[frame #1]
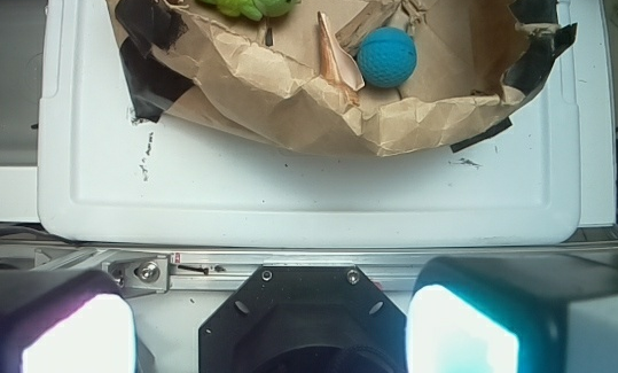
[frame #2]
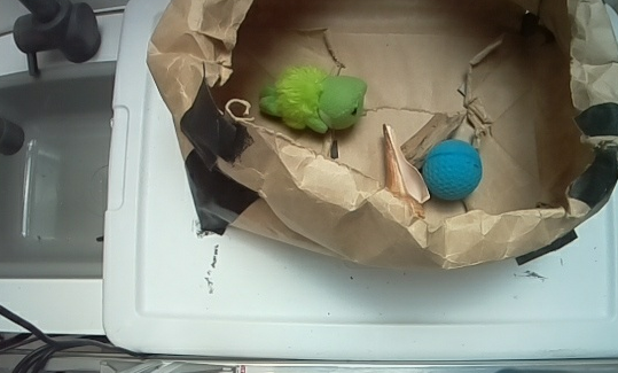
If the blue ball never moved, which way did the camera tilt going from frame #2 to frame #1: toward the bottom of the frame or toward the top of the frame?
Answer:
toward the bottom of the frame
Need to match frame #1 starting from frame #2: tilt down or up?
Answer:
down
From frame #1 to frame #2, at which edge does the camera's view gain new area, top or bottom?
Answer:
top
